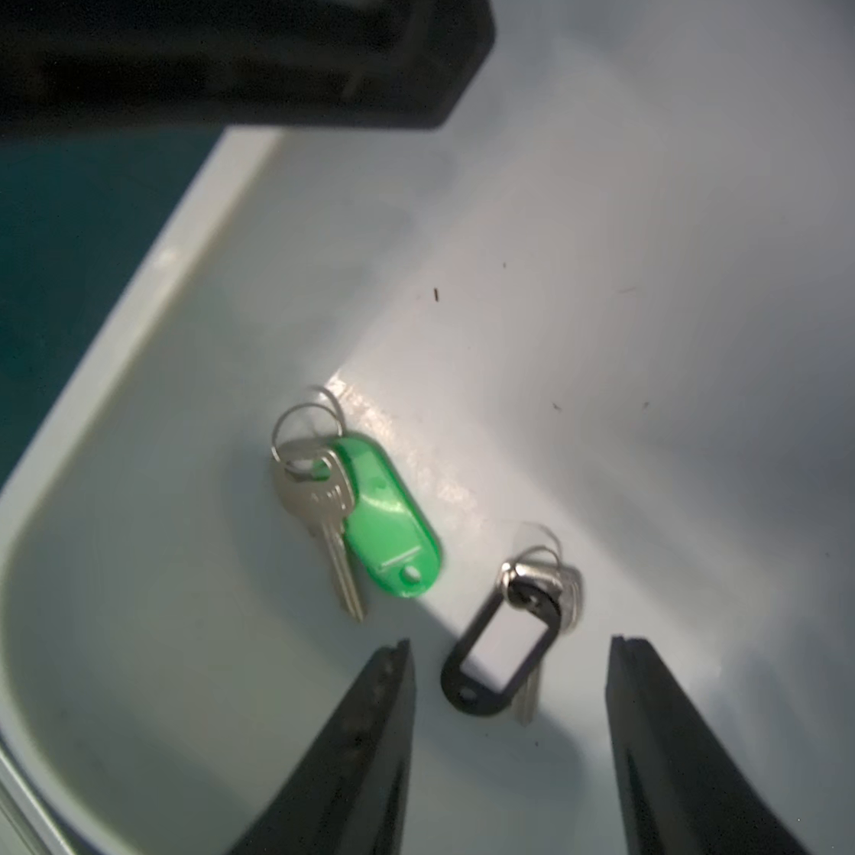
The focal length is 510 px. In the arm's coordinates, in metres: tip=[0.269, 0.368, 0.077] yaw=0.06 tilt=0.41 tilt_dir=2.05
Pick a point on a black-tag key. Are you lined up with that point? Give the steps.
Black-tag key: at (515, 631)
Where the gripper would land: (549, 569)
Error right in the image ≈ -0.010 m
Error up in the image ≈ -0.019 m
Image right, in the arm's axes = (cos(yaw), sin(yaw)) = (cos(0.06), sin(0.06)) = (0.998, 0.060)
Image up, in the arm's axes = (-sin(yaw), cos(yaw)) = (-0.060, 0.998)
Move = error right * image right + error up * image up = -0.010 * (0.998, 0.060) + (-0.019) * (-0.060, 0.998) = (-0.009, -0.020) m
New position = tip + move = (0.269, 0.368) + (-0.009, -0.020) = (0.260, 0.348) m
Distance to move = sqrt((-0.009)^2 + (-0.020)^2) = 0.022 m
Lined up (within 0.02 m)? 0.022 >= 0.02, so no
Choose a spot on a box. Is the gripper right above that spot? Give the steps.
Box: at (117, 337)
Where the gripper would land: (549, 569)
Error right in the image ≈ -0.054 m
Error up in the image ≈ 0.061 m
Image right, in the arm's axes = (cos(yaw), sin(yaw)) = (cos(0.06), sin(0.06)) = (0.998, 0.060)
Image up, in the arm's axes = (-sin(yaw), cos(yaw)) = (-0.060, 0.998)
Move = error right * image right + error up * image up = -0.054 * (0.998, 0.060) + 0.061 * (-0.060, 0.998) = (-0.058, 0.058) m
New position = tip + move = (0.269, 0.368) + (-0.058, 0.058) = (0.211, 0.426) m
Distance to move = sqrt((-0.058)^2 + 0.058^2) = 0.082 m
Lined up (within 0.02 m)? 0.082 >= 0.02, so no
